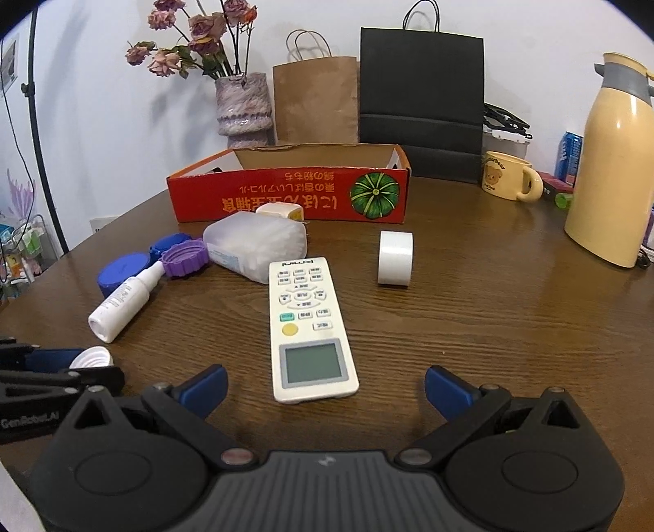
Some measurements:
Question: Please work out how wide the smooth white tape roll at (396, 246) is.
Answer: Around 26 millimeters.

Question: length the smooth white tape roll at (396, 246) please
Answer: Around 42 millimeters.

Question: Quick one: depth of the long white remote?
Answer: Around 179 millimeters.

Question: Along the viewing direction, how far away is the smooth white tape roll at (396, 246)?
Answer: Around 227 millimeters.

Question: please estimate depth for the red cardboard box at (337, 181)
Answer: Around 338 millimeters.

Question: How wide do my fingers need to spread to hold the long white remote?
Answer: Around 46 millimeters.

Question: Estimate how far the red cardboard box at (337, 181) lies from the long white remote at (310, 348) in the physical scene.
Answer: Around 229 millimeters.

